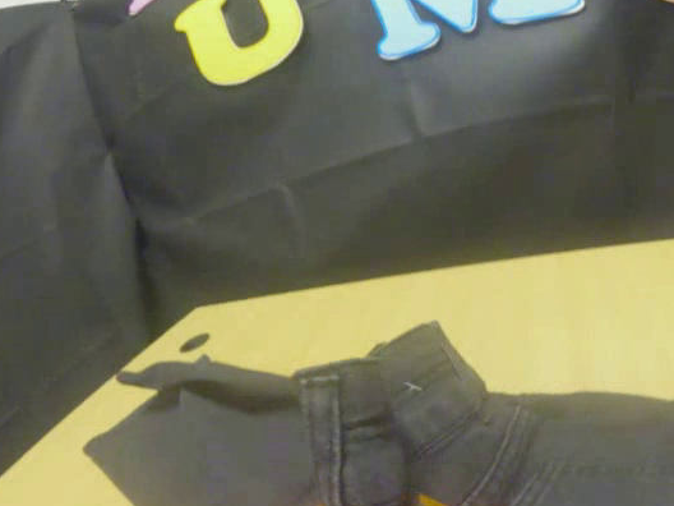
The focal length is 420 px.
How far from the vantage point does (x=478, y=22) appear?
528mm

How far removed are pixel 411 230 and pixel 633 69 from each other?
50.4 centimetres

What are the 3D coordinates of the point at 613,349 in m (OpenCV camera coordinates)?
(0.231, 0.083, 0.276)

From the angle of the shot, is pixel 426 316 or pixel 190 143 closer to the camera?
pixel 426 316

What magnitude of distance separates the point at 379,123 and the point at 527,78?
0.265 meters

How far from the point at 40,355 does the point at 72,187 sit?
1.706ft

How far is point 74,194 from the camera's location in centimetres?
95.9

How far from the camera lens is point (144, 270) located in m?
1.098

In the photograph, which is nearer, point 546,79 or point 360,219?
point 546,79

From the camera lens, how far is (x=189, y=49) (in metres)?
0.825

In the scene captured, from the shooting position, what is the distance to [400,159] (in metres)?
0.682

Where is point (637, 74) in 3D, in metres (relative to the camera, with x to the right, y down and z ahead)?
(0.438, -0.340, 0.445)

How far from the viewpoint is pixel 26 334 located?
0.844 m

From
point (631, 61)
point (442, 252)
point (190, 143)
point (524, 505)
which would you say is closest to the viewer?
point (524, 505)

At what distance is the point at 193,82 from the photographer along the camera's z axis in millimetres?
848

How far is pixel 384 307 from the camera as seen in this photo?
1.759 ft

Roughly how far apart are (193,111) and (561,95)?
2.486ft
